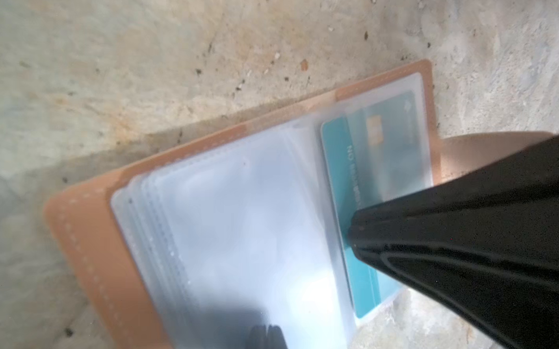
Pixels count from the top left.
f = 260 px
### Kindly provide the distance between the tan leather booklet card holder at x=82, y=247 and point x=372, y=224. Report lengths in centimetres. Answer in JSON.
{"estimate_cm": 10.2}

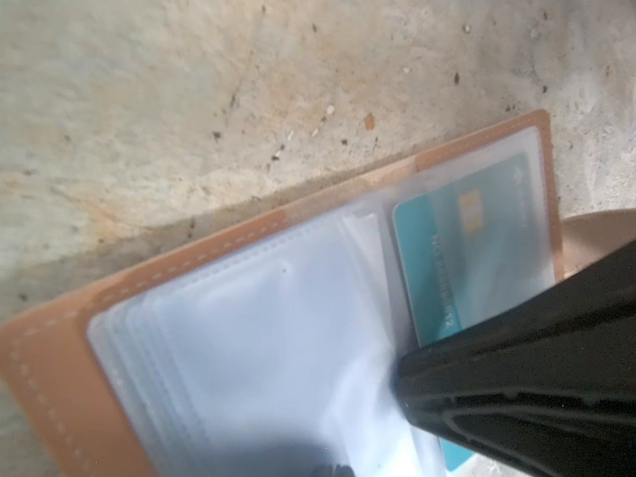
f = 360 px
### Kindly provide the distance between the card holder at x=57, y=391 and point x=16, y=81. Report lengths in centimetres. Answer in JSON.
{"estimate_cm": 5.4}

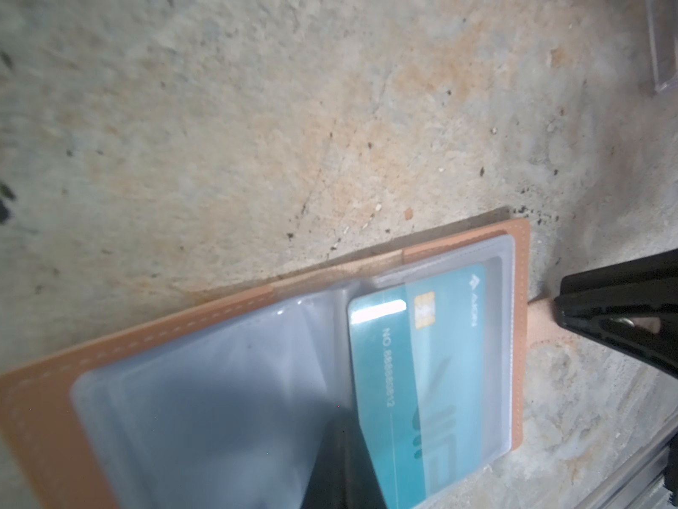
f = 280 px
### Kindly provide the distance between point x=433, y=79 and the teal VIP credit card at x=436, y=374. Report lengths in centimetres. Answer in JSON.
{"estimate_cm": 10.0}

